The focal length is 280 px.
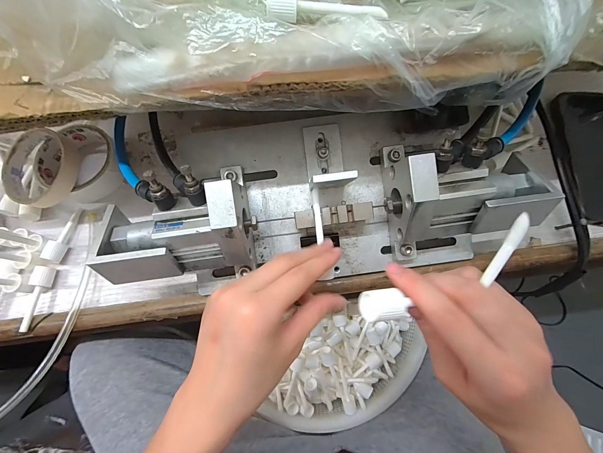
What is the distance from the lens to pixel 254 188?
0.280 m

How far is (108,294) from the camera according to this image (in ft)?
0.987

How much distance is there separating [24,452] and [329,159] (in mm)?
678

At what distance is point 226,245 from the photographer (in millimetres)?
228

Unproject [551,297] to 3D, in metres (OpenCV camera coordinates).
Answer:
(0.866, 0.247, 0.973)

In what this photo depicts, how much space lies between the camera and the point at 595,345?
3.238ft

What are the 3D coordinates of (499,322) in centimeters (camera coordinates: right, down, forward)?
(11.0, 5.3, 15.6)

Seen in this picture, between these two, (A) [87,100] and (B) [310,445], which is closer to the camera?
(A) [87,100]

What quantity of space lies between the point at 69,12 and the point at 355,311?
435 millimetres

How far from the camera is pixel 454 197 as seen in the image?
219 mm

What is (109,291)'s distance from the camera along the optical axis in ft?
0.991

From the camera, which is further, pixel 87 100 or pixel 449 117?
pixel 449 117

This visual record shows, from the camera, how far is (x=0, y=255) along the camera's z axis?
31.9cm

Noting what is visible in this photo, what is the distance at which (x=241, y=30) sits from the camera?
15.5cm

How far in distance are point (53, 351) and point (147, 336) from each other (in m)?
0.116

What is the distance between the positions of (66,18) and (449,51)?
214 mm

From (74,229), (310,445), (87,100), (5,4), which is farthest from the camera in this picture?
(310,445)

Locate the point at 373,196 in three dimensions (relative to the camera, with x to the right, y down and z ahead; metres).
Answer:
(0.072, -0.030, 0.282)

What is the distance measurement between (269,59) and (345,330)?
365mm

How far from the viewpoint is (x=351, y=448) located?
0.369 meters

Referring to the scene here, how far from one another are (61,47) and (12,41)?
0.027m

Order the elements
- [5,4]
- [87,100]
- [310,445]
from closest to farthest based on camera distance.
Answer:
[5,4] → [87,100] → [310,445]
